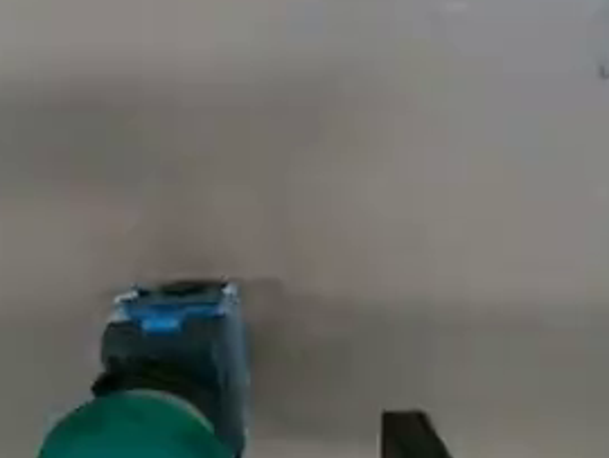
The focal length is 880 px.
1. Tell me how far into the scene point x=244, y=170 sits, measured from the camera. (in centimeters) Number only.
22.3
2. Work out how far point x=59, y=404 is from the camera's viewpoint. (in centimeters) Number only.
23.9
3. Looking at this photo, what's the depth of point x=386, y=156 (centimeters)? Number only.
22.2
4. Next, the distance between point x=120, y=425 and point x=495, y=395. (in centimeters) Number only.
11.0
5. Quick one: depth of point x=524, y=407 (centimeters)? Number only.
23.7
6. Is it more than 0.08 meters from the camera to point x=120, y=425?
yes
